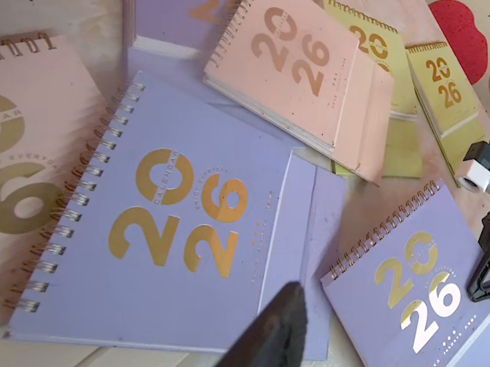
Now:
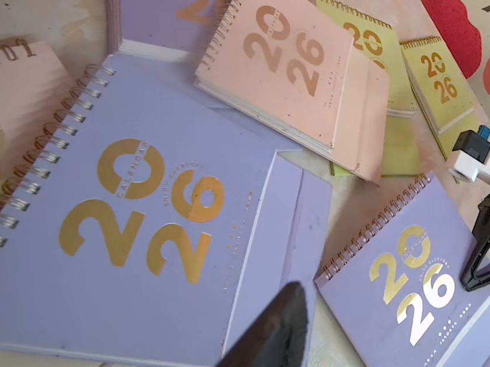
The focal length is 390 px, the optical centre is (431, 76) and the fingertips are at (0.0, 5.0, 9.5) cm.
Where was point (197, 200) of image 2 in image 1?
[223, 202]
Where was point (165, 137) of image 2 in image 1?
[192, 145]
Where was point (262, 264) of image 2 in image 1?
[283, 257]
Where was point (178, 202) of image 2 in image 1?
[207, 205]
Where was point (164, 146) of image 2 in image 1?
[192, 154]
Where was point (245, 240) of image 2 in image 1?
[268, 236]
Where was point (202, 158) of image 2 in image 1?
[226, 163]
